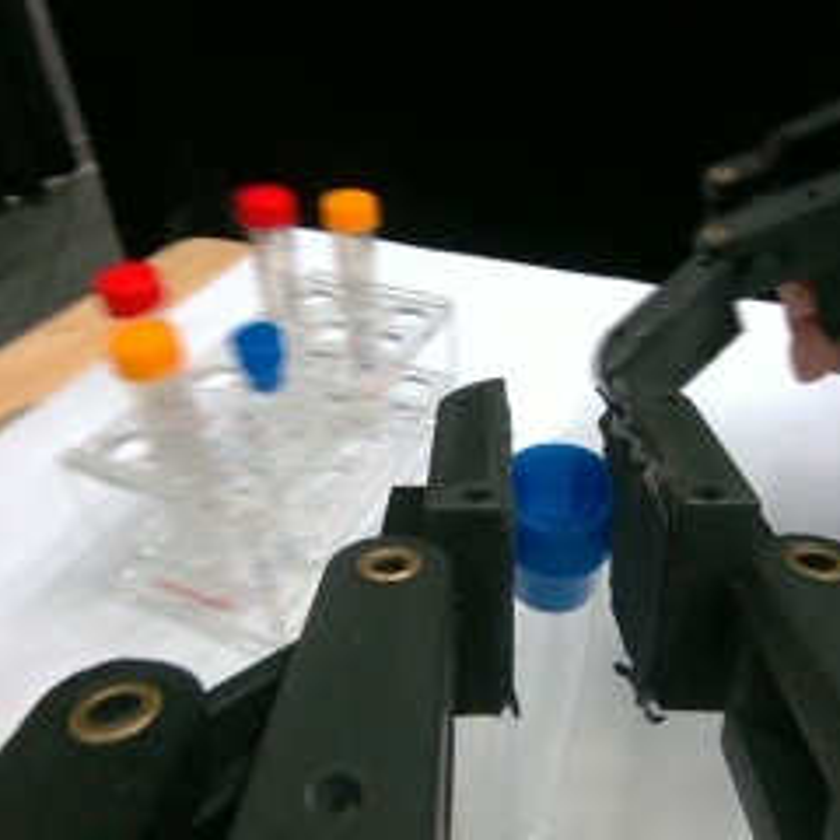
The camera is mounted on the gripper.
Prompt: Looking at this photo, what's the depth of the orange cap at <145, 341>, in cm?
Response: Maybe 22.9 centimetres.

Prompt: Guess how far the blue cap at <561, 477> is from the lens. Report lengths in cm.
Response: 9.2 centimetres from the camera.

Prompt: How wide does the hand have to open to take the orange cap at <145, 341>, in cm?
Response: About 1.9 centimetres, judging by the image.

